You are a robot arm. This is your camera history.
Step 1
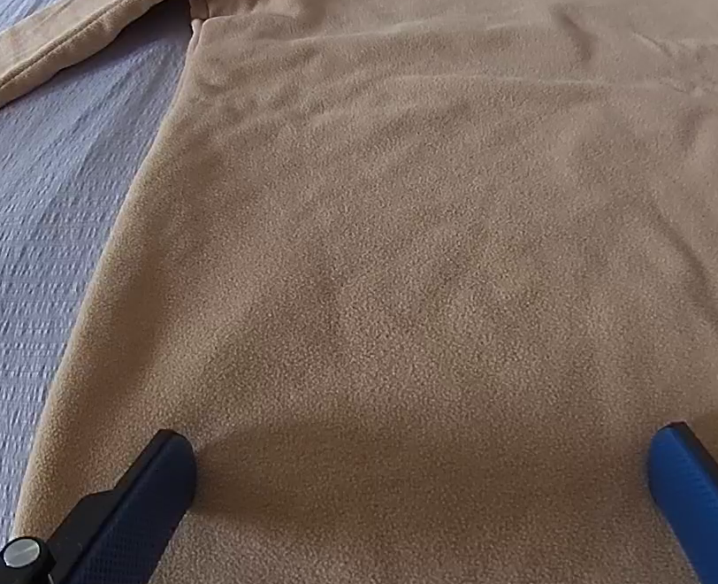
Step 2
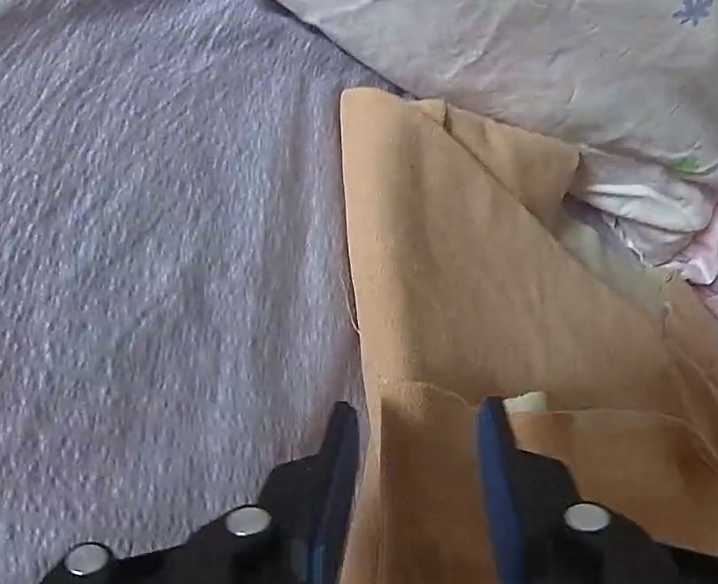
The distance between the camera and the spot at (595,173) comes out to 11.4in.
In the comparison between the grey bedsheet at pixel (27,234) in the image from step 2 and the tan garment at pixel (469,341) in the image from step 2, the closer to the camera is the grey bedsheet.
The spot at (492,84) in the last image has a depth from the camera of 8.9in.
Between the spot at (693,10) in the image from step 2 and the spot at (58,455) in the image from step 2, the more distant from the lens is the spot at (693,10) in the image from step 2.
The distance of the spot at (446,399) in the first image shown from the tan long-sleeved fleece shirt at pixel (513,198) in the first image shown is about 2.6in.
